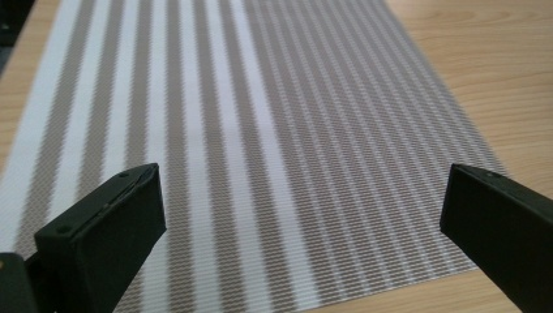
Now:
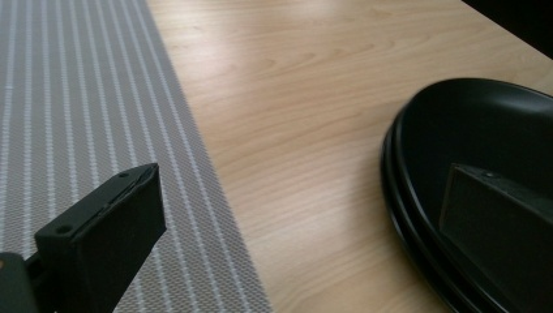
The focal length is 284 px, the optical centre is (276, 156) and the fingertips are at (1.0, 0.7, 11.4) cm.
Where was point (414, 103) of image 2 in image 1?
out of view
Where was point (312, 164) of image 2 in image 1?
[532, 102]
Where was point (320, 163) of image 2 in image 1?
[540, 102]
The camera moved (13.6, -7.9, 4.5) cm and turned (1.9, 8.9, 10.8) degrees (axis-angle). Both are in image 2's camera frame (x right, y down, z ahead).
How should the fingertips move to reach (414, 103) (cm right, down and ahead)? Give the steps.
In image 1: out of view, so can't triangulate
Estimated depth ≈ 21.2 cm
Right of the camera = (x − centre x) × depth ÷ focal length = (414 − 276) × 21.2 ÷ 284 = 10.3 cm
Down from the camera = (y − centre y) × depth ÷ focal length = (103 − 156) × 21.2 ÷ 284 = -4.0 cm
Offset = (right, down, depth) − fingertips = (10.3, -4.0, 21.2) − (1.0, 0.7, 11.4) = (9.3, -4.7, 9.8) cm
Between the fingers? no
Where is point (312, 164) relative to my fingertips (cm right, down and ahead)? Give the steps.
In image 1: (532, 102)
Lens distortion: small
Without the rotation = (532, 102) rotated by (-1.9, -8.9, -10.8) degrees = (449, 79)
Shift in x = 449 − 312 = 137 px
Pixels from centre = 449 − 276 = 173 px
Depth = (focal length × move right − pixels from centre × move ahead) ÷ shift = (284 × 13.6 − 173 × 4.5) ÷ 137 = (3862.4 − 778.5) ÷ 137 = 3083.9 ÷ 137 = 22.5 cm
Right of the camera = (x − centre x) × depth ÷ focal length = (312 − 276) × 22.5 ÷ 284 = 2.9 cm
Down from the camera = (y − centre y) × depth ÷ focal length = (164 − 156) × 22.5 ÷ 284 = 0.6 cm
Offset = (right, down, depth) − fingertips = (2.9, 0.6, 22.5) − (1.0, 0.7, 11.4) = (1.9, -0.1, 11.1) cm
Between the fingers? no
